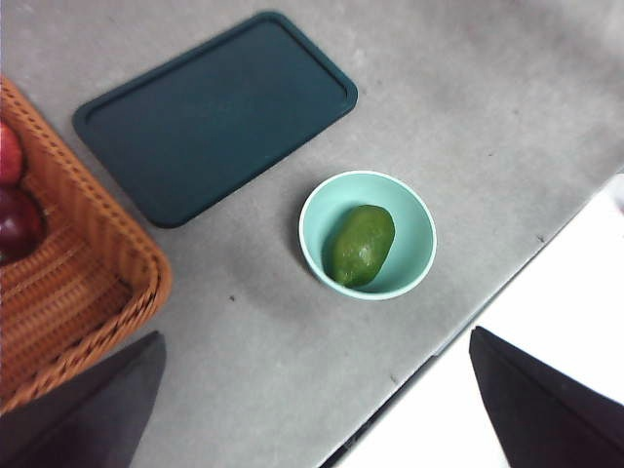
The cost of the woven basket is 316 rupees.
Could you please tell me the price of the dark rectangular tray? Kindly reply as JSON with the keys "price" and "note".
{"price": null, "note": "The price can't be determined from the photo."}

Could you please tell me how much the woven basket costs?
The woven basket costs 316 rupees.

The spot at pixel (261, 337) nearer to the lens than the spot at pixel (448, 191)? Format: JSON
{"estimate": true}

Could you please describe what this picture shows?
The picture shows a grey surface with a pale mint bowl holding a green fruit or vegetable, a dark rectangular tray, and part of a brown woven basket with reddish fruit, with dark gripper fingers at the lower edges.

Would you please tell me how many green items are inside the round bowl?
There is one green item inside the bowl.

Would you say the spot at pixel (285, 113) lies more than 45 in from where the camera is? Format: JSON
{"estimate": false}

